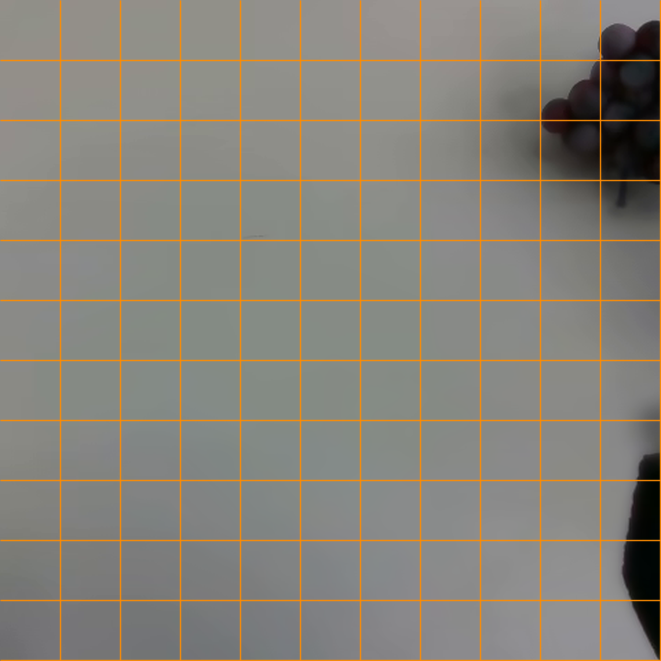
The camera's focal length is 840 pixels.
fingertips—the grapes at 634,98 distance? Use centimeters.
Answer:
40.6
